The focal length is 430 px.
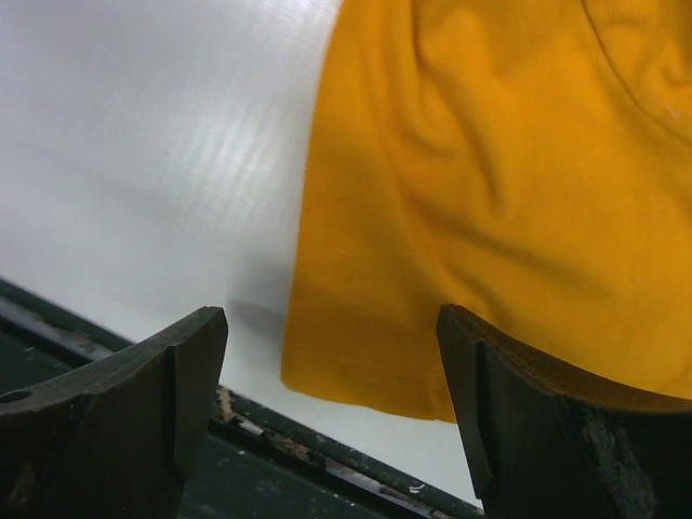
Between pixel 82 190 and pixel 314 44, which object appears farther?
pixel 82 190

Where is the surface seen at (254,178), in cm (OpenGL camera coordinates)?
(-3.2, 2.8, -14.5)

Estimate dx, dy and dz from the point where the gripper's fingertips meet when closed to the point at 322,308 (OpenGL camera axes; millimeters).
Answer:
(-4, 2, -7)

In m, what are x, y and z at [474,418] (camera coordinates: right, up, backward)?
(0.034, -0.043, -0.116)

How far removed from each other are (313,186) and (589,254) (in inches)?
3.70

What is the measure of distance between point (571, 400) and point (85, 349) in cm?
18.8

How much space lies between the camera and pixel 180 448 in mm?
110

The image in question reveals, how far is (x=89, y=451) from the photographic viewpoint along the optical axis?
0.07m

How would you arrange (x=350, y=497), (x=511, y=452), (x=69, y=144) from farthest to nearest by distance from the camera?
(x=350, y=497) → (x=69, y=144) → (x=511, y=452)

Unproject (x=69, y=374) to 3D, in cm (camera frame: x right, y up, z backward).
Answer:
(-5.9, -2.4, -8.9)

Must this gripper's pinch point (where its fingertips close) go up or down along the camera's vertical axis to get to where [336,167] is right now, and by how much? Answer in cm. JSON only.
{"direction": "up", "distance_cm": 5.0}

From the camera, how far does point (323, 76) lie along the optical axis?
129mm

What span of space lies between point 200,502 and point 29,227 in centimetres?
14.7

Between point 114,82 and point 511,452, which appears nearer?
point 511,452

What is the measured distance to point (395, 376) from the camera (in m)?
0.17

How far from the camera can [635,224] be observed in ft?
0.44

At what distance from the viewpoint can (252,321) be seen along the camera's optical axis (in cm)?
16.4

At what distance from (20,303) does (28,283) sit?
0.01m

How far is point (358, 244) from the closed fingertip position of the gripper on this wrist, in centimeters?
2.7

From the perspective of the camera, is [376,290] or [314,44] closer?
[314,44]

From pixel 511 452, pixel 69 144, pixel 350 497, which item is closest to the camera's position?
pixel 511 452

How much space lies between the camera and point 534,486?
0.08 metres

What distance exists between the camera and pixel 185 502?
20.6cm

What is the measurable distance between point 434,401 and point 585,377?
9.1cm

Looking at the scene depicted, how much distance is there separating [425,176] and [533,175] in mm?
33

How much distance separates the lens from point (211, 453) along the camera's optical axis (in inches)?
7.63

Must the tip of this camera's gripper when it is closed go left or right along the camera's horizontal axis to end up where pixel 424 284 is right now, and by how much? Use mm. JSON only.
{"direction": "right", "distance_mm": 32}
